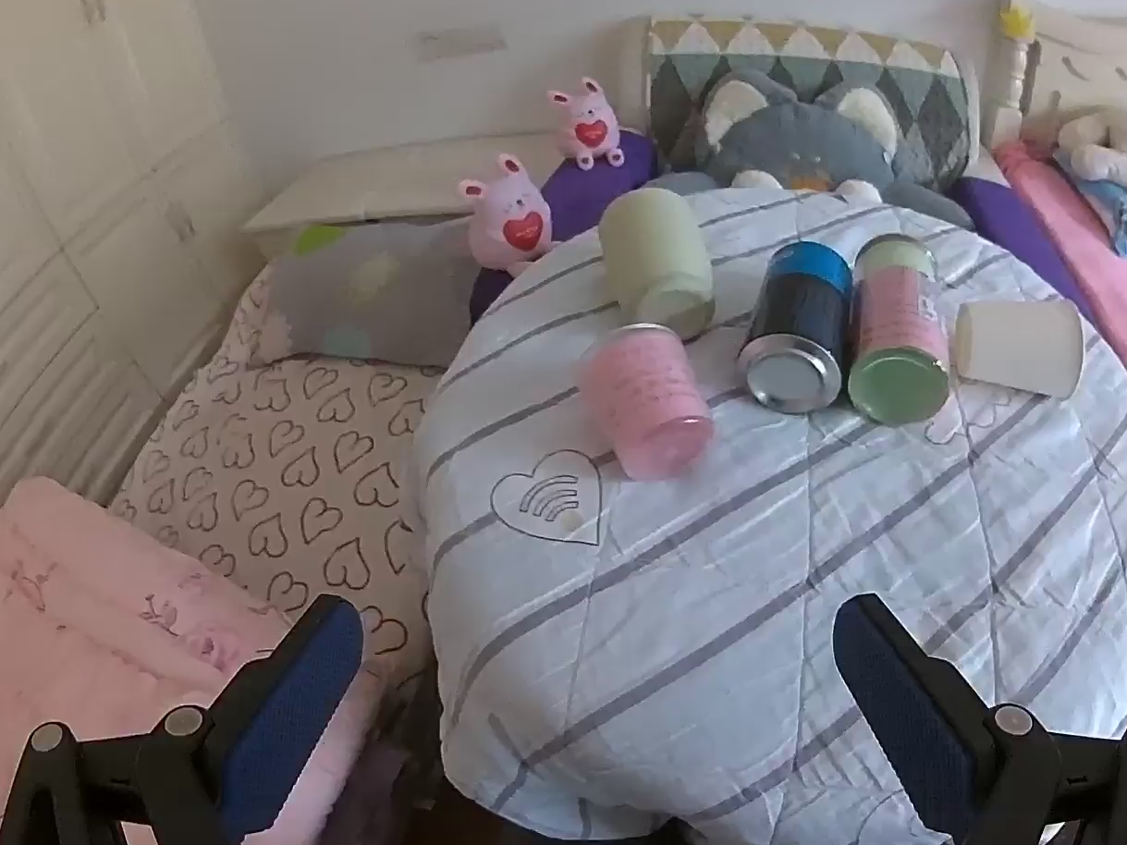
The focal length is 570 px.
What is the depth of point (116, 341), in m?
1.231
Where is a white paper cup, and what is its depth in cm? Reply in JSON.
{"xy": [1019, 345], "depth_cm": 29.7}
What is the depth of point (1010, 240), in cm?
69.0
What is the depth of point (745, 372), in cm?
33.3
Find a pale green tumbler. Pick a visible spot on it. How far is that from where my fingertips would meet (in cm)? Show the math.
Where the fingertips would meet: at (594, 585), depth ≈ 13.1 cm
Pale green tumbler: at (656, 262), depth ≈ 36.6 cm
Ahead = object depth − fingertip depth = 36.6 − 13.1 = 23.5 cm
Right of the fingertips ≈ 4.1 cm
Down from the fingertips ≈ -15.1 cm
Distance = √(ahead² + right² + down²) = √(23.5² + 4.1² + (-15.1)²) = 28.2 cm
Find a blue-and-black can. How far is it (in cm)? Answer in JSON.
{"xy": [795, 340], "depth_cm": 30.4}
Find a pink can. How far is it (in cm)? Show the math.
Location: (649, 400)
Opposite edges: (616, 331), (674, 477)
Span in pixels = √((674 − 616)² + (477 − 331)²) = 157 px
True span ≈ 8.7 cm
Distance = focal length × true span ÷ span in pixels = 570 × 8.7 ÷ 157 = 31.6 cm
